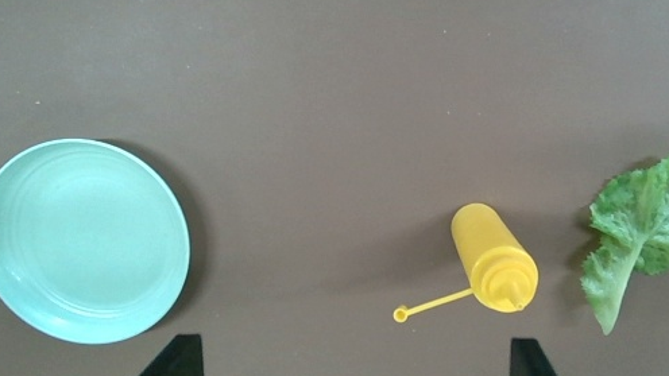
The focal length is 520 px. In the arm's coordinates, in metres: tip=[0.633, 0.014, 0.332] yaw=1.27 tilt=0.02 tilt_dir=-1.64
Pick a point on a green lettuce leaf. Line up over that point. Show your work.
Green lettuce leaf: at (654, 214)
Where the gripper would land: (389, 180)
Error right in the image ≈ 0.248 m
Error up in the image ≈ -0.033 m
Image right, in the arm's axes = (cos(yaw), sin(yaw)) = (cos(1.27), sin(1.27)) = (0.296, 0.955)
Image up, in the arm's axes = (-sin(yaw), cos(yaw)) = (-0.955, 0.296)
Move = error right * image right + error up * image up = 0.248 * (0.296, 0.955) + (-0.033) * (-0.955, 0.296) = (0.105, 0.227) m
New position = tip + move = (0.633, 0.014) + (0.105, 0.227) = (0.738, 0.241) m
Length of the move = sqrt(0.105^2 + 0.227^2) = 0.250 m
Lined up to begin with (within 0.02 m)? 0.250 >= 0.02, so no
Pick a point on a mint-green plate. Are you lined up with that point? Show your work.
Mint-green plate: at (82, 232)
Where the gripper would land: (389, 180)
Error right in the image ≈ -0.299 m
Error up in the image ≈ -0.047 m
Image right, in the arm's axes = (cos(yaw), sin(yaw)) = (cos(1.27), sin(1.27)) = (0.296, 0.955)
Image up, in the arm's axes = (-sin(yaw), cos(yaw)) = (-0.955, 0.296)
Move = error right * image right + error up * image up = -0.299 * (0.296, 0.955) + (-0.047) * (-0.955, 0.296) = (-0.044, -0.299) m
New position = tip + move = (0.633, 0.014) + (-0.044, -0.299) = (0.589, -0.285) m
Length of the move = sqrt((-0.044)^2 + (-0.299)^2) = 0.302 m
Lined up (within 0.02 m)? 0.302 >= 0.02, so no
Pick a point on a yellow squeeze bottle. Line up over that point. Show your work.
Yellow squeeze bottle: at (502, 271)
Where the gripper would land: (389, 180)
Error right in the image ≈ 0.081 m
Error up in the image ≈ -0.042 m
Image right, in the arm's axes = (cos(yaw), sin(yaw)) = (cos(1.27), sin(1.27)) = (0.296, 0.955)
Image up, in the arm's axes = (-sin(yaw), cos(yaw)) = (-0.955, 0.296)
Move = error right * image right + error up * image up = 0.081 * (0.296, 0.955) + (-0.042) * (-0.955, 0.296) = (0.064, 0.065) m
New position = tip + move = (0.633, 0.014) + (0.064, 0.065) = (0.697, 0.079) m
Length of the move = sqrt(0.064^2 + 0.065^2) = 0.091 m
Lined up to begin with (within 0.02 m)? 0.091 >= 0.02, so no
